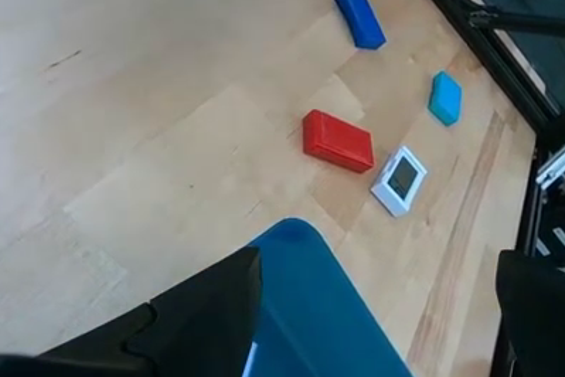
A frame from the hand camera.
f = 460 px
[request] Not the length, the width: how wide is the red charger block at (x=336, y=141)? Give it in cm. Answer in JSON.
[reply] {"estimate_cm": 3.6}
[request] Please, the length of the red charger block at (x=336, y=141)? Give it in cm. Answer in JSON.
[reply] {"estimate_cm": 6.4}
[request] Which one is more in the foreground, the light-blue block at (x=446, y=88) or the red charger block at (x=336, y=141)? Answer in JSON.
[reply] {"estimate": "red charger block"}
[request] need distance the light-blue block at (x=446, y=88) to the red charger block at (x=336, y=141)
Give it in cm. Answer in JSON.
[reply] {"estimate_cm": 23.3}
